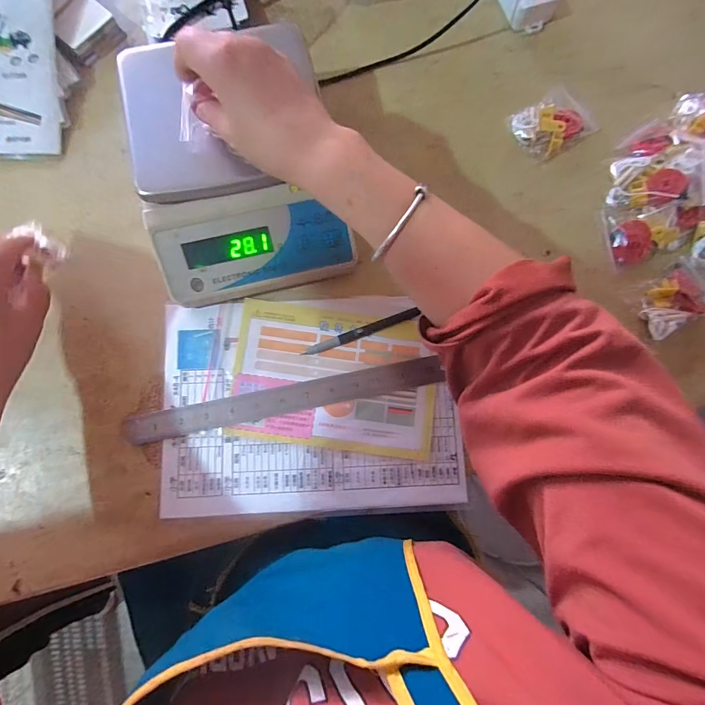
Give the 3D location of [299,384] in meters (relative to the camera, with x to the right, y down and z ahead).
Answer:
(-0.054, 0.032, 0.376)

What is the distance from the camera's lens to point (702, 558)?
0.512 ft

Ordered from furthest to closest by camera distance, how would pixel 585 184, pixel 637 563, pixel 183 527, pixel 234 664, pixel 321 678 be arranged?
pixel 585 184 > pixel 183 527 > pixel 234 664 > pixel 321 678 > pixel 637 563

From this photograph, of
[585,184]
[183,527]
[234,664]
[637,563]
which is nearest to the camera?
[637,563]

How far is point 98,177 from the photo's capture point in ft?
1.354

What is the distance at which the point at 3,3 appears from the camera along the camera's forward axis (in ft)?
1.294

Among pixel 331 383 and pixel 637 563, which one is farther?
pixel 331 383

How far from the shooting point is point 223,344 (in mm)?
383

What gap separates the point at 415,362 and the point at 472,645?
23.8 cm

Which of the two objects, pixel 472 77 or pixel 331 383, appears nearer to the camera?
pixel 331 383

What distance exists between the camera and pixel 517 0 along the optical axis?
17.12 inches

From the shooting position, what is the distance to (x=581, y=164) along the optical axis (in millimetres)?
427

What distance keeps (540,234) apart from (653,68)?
9.96 inches

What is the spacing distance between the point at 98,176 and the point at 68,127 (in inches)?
2.51

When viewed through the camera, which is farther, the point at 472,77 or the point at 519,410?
the point at 472,77

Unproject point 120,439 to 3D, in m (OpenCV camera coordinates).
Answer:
(-0.230, 0.086, 0.367)

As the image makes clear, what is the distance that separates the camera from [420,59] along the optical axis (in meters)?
0.445

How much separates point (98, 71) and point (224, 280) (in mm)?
310

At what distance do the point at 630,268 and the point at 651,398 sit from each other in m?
0.271

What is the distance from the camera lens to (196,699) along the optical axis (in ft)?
0.728

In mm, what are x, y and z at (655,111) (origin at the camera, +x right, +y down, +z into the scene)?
(352, -281, 441)

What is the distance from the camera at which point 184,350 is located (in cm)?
38.1

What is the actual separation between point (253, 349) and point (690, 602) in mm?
347
